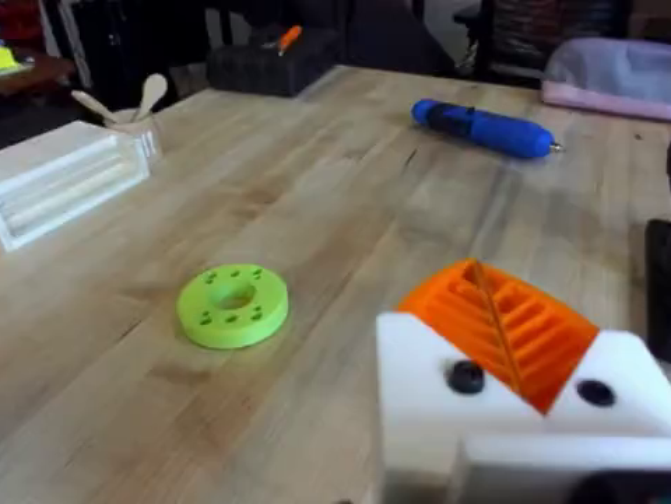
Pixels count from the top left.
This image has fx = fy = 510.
Input: What's the range from the camera to the point at column 42, row 339, in centimetres? Round it.
Output: 41 cm.
Input: Depth of the point at column 610, row 94 from the viewer, in centimetres? Round it.
Output: 75 cm.
Input: How much distance separates the camera from the point at column 387, row 195, in centimetres? Round it.
Output: 58 cm.
Input: Say which is more distant from the camera: the point at column 576, row 171 or the point at column 44, row 262.
Output: The point at column 576, row 171.
Input: Depth estimate for the point at column 462, row 95, please. [centimetres] Round it.
Output: 86 cm.
Input: From where this photo was taken, how far away is the point at column 31, row 293, in centimetres? Round it.
Output: 46 cm.
